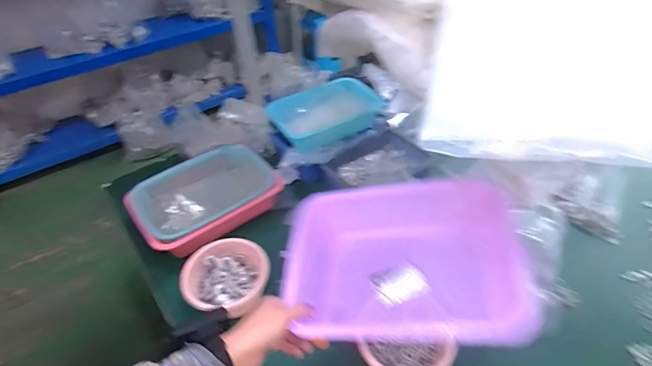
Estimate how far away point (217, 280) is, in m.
0.658
